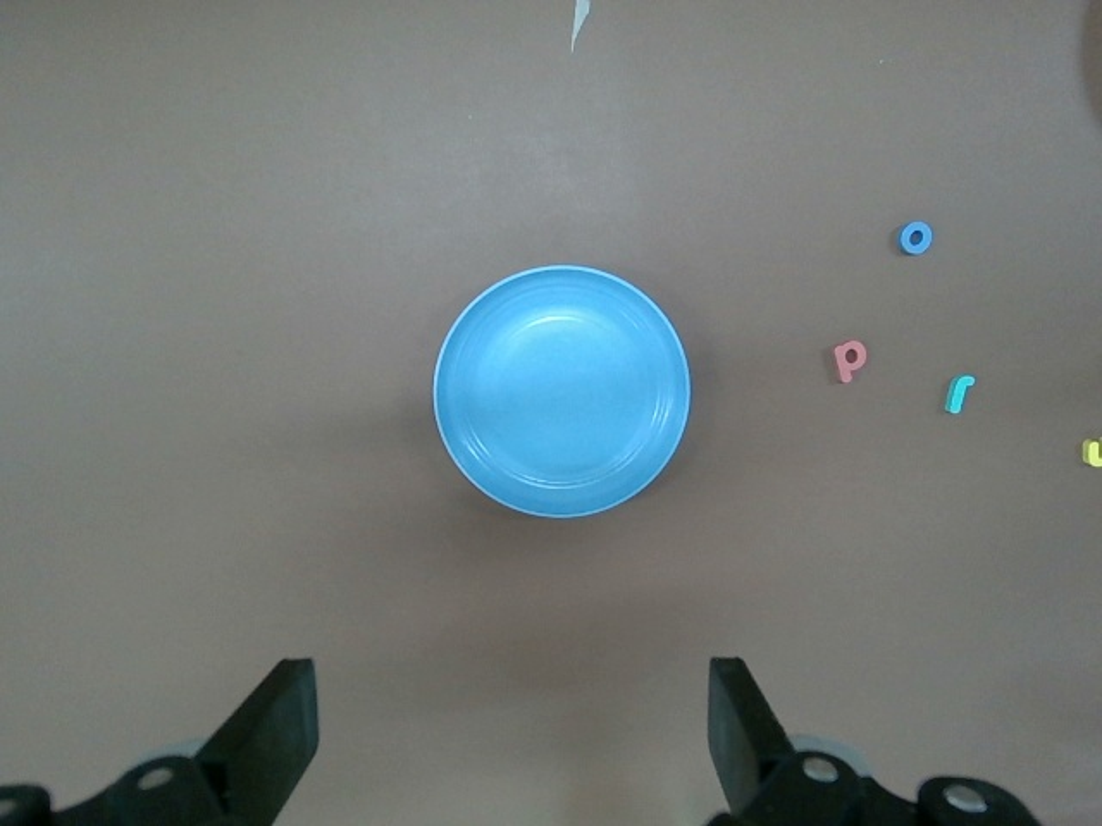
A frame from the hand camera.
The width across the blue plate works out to 196 mm.
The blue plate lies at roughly 532 mm from the camera.
